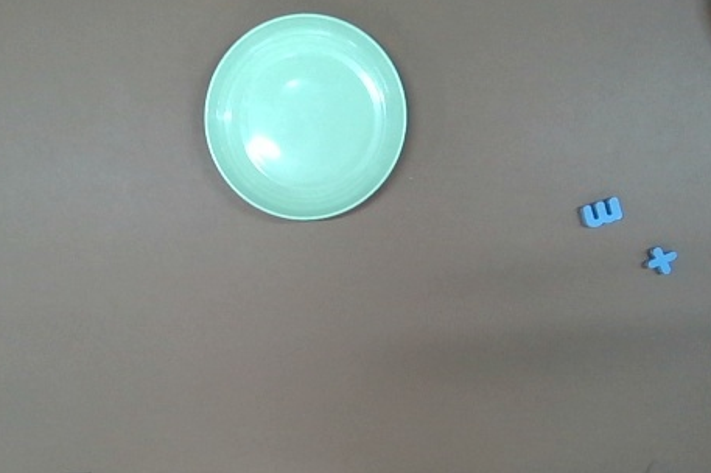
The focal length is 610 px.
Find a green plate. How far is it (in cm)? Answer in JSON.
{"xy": [307, 97], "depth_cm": 61.1}
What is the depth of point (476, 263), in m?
0.632
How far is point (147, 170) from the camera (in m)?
0.631
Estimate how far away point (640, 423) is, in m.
0.646
